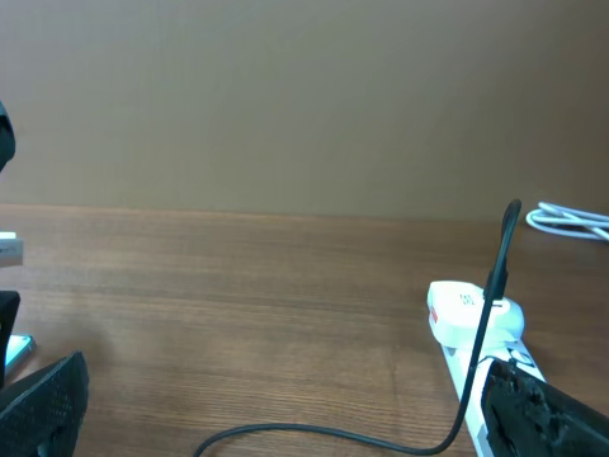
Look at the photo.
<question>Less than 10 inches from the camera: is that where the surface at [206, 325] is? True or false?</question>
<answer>False</answer>
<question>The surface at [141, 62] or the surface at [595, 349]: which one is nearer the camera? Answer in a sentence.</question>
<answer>Out of the surface at [141, 62] and the surface at [595, 349], closest to the camera is the surface at [595, 349].</answer>
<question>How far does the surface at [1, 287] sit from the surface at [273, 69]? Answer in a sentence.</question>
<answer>Measured point to point, the surface at [273, 69] and the surface at [1, 287] are 16.5 inches apart.</answer>
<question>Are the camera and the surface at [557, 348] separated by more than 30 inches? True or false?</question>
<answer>False</answer>
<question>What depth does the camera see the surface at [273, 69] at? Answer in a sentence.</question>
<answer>The distance between the lens and the surface at [273, 69] is 21.6 inches.</answer>
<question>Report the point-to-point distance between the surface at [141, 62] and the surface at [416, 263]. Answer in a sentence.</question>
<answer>The estimated distance from the surface at [416, 263] to the surface at [141, 62] is 17.8 inches.</answer>
